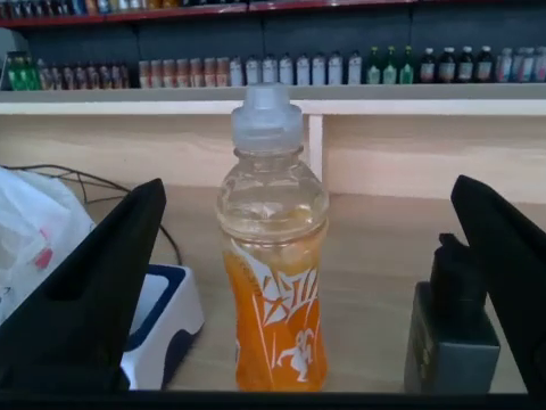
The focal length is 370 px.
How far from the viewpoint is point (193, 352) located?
362 mm

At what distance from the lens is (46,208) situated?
1.243ft

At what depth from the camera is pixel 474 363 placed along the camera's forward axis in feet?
0.66

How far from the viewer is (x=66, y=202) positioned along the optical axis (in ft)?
1.26

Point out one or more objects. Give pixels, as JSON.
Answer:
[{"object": "dark boxy bottle", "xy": [456, 319]}]

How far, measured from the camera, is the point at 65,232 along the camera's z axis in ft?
1.19
